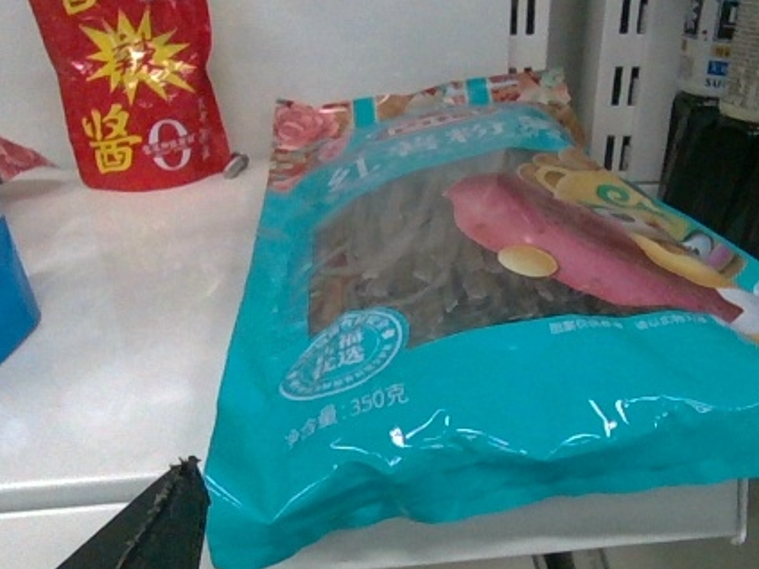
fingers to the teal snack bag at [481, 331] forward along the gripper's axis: 113 mm
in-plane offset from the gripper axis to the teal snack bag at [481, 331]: right by 6 mm, down by 39 mm
